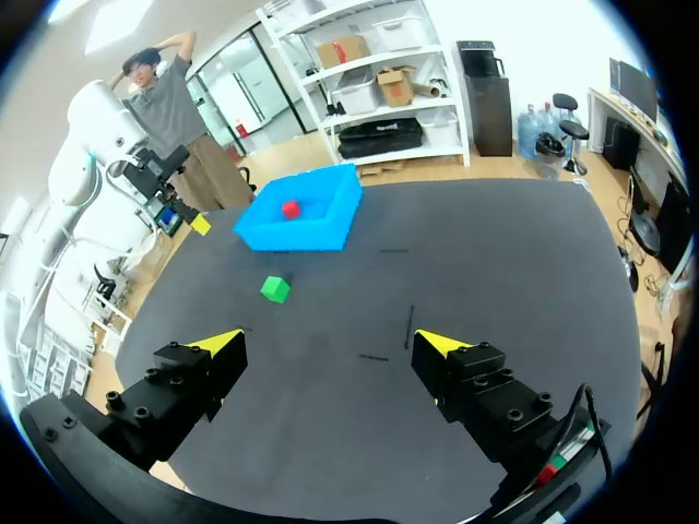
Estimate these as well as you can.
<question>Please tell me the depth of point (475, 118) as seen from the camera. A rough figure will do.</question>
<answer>~133 cm</answer>
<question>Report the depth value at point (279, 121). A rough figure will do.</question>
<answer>~337 cm</answer>
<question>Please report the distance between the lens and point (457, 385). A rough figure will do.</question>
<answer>~6 cm</answer>
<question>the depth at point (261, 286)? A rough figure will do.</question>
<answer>~41 cm</answer>
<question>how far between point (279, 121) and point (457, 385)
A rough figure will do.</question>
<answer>~416 cm</answer>
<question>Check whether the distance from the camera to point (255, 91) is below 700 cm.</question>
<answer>yes</answer>
